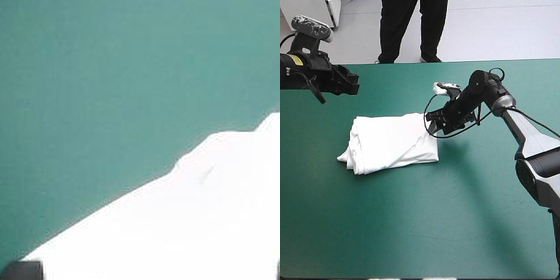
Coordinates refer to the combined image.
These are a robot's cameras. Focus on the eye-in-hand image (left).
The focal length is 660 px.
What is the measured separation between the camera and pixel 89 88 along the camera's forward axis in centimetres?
52.3

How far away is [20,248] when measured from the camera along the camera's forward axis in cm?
47.2

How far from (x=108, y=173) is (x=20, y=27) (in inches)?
5.97

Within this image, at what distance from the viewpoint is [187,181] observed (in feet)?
1.58

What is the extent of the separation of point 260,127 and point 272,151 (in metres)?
0.02

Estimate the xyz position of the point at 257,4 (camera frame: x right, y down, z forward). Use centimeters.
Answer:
(9.7, -11.2, 54.6)

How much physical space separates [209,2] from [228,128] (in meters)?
0.12

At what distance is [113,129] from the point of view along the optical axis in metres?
0.51

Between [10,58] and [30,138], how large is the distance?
75 millimetres

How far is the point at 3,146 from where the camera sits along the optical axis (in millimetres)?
507

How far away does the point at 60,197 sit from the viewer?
48.6 centimetres

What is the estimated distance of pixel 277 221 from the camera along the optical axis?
1.503 ft

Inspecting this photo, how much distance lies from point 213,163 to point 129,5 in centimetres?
15.8

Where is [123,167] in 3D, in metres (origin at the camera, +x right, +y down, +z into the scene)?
(-0.012, 0.020, 0.493)

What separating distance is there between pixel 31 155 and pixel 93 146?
47 mm

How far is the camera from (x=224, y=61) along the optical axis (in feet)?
1.72

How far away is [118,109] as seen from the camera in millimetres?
513

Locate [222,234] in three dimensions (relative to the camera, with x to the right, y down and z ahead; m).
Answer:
(0.058, 0.066, 0.462)
